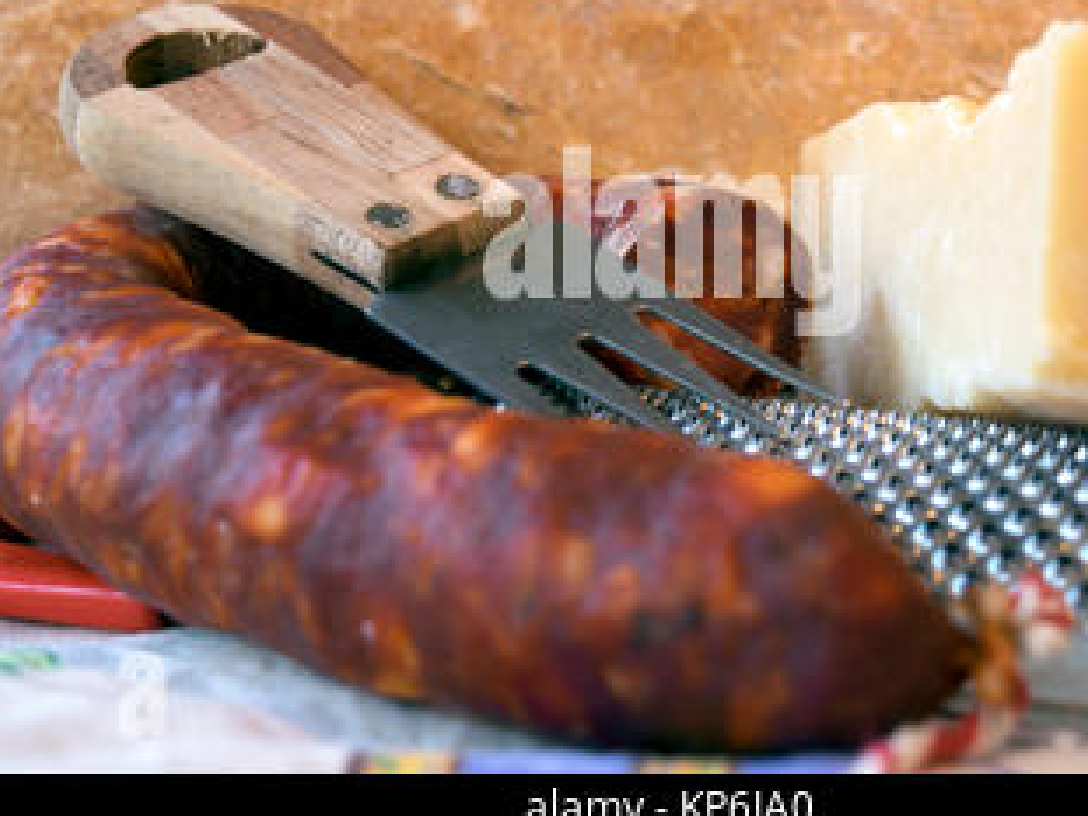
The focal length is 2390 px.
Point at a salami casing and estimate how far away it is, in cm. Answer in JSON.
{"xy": [421, 509], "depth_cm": 36.4}
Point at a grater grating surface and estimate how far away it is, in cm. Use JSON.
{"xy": [1075, 516], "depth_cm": 40.6}
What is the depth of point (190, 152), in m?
0.484
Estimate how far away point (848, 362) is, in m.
0.533
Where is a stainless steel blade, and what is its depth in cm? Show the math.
Pixel: (564, 337)
Opposite edges: (372, 302), (823, 393)
Apparent span = sqrt((823 - 372)**2 + (393 - 302)**2) = 460 px
Physical span ~ 8.9 cm
Depth = focal length * physical span / apparent span = 2390 * 8.9 / 460 = 46.2 cm
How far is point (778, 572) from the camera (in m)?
0.348
